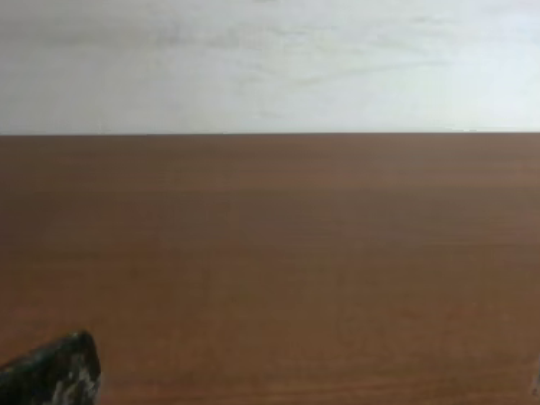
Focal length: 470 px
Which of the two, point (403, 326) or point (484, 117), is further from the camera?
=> point (484, 117)
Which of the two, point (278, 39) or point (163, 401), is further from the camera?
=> point (278, 39)
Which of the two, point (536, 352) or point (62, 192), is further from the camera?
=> point (62, 192)
